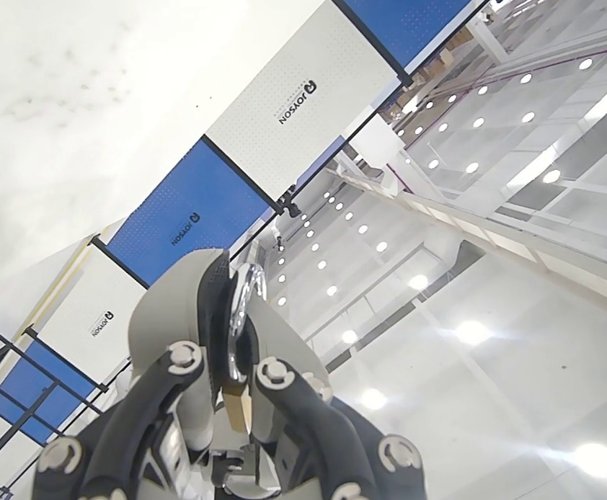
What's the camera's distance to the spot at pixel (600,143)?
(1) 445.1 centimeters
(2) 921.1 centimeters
(2) 921.1 centimeters
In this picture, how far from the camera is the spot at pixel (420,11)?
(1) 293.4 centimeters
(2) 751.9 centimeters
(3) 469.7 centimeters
(1) 293.4 centimeters
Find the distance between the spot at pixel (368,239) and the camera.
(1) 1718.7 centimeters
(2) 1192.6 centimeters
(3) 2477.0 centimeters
(2) 1192.6 centimeters
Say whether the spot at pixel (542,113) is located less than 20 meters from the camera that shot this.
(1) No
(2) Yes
(2) Yes
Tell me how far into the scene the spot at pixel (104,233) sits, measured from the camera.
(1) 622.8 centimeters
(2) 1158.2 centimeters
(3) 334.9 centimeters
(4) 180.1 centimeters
(3) 334.9 centimeters
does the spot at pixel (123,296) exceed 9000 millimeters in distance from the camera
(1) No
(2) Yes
(1) No
